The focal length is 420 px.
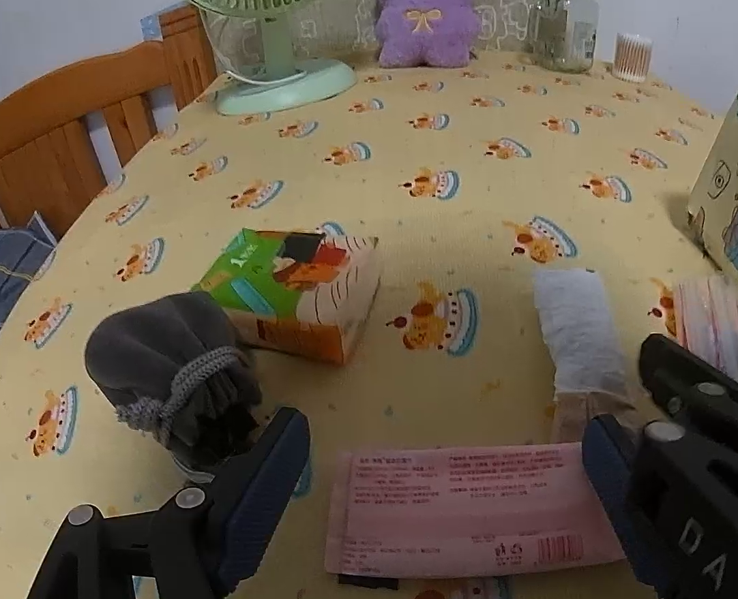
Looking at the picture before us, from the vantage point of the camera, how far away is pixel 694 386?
0.249 ft

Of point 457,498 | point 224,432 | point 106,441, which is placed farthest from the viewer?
point 106,441

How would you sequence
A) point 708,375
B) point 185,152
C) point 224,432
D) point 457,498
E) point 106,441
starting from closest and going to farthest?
point 708,375, point 457,498, point 224,432, point 106,441, point 185,152

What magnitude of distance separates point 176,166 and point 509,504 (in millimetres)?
359

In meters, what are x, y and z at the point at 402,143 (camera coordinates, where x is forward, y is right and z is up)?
(0.304, 0.023, 0.118)

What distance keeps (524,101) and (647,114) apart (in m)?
0.141

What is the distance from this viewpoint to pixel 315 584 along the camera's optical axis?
4.03 inches

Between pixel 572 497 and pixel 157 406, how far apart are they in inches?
4.76

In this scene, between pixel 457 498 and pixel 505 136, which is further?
pixel 505 136

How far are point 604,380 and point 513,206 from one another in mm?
134

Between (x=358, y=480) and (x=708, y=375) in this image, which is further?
(x=358, y=480)

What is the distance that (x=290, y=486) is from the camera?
0.096 meters

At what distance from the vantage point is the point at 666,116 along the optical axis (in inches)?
13.55

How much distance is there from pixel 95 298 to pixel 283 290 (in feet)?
0.476

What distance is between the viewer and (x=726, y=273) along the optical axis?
6.40 inches

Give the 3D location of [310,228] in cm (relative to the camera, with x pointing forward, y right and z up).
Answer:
(23.2, -3.3, 3.9)

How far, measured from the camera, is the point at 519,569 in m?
0.090

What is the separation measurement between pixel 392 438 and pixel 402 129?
268mm

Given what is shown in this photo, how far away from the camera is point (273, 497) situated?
0.282ft

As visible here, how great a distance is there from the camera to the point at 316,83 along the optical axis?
42.0cm

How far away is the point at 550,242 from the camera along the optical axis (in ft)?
0.658

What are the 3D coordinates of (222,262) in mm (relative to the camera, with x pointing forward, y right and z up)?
(177, -65, 16)

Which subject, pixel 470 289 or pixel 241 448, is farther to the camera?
pixel 470 289
